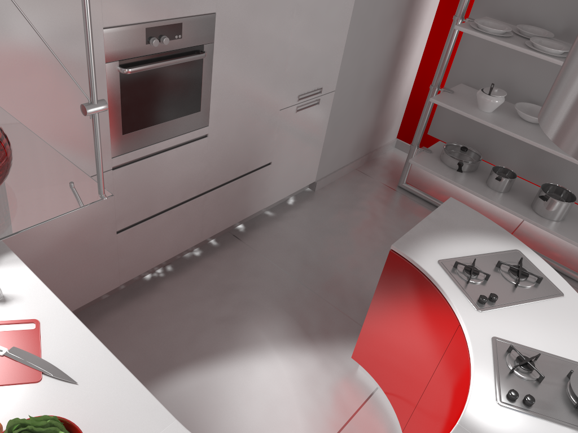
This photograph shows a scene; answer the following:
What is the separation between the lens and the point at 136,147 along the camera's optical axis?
7.89 feet

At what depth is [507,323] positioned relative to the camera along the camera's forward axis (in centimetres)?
190

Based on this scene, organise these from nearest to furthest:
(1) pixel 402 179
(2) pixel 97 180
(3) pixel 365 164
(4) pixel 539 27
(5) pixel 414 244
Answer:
1. (2) pixel 97 180
2. (5) pixel 414 244
3. (4) pixel 539 27
4. (1) pixel 402 179
5. (3) pixel 365 164

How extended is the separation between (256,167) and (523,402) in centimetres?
213

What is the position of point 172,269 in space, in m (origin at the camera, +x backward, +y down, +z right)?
(-3.10, 0.33, -0.72)

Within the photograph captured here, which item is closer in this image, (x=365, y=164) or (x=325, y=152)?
(x=325, y=152)

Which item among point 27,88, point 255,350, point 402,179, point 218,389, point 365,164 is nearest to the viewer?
point 27,88

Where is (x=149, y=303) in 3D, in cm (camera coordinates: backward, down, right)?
(-286, 49, -80)

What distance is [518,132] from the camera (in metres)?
3.30

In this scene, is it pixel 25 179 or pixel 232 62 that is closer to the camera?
pixel 25 179

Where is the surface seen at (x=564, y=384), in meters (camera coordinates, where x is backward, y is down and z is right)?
(-1.70, 0.57, 0.93)

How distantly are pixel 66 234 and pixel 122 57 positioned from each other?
86 centimetres

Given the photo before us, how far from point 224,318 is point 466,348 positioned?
1.45 m

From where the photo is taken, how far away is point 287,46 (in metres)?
2.90

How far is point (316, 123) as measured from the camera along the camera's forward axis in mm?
3579

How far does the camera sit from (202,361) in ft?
8.53

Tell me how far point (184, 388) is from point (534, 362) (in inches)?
62.2

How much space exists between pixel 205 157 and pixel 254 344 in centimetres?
107

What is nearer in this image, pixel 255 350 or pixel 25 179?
pixel 25 179

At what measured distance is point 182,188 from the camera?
280 centimetres

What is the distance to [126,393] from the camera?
4.70 feet

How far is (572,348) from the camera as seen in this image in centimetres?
185

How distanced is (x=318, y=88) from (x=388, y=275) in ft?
5.27
